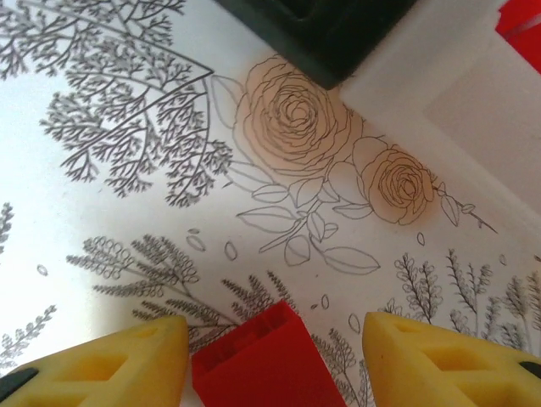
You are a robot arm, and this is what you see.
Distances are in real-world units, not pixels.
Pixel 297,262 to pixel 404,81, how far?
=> 5.9 cm
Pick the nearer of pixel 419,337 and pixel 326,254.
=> Pixel 419,337
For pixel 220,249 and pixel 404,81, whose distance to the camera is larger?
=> Pixel 220,249
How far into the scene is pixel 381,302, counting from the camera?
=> 11.0 cm
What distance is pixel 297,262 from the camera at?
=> 10.3 cm
